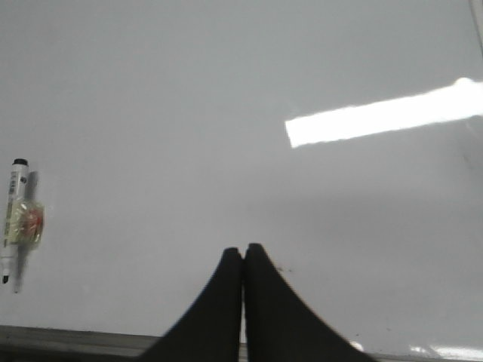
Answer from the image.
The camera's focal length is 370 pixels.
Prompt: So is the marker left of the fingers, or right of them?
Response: Left.

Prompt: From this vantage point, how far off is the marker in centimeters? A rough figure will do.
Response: 40 centimeters.

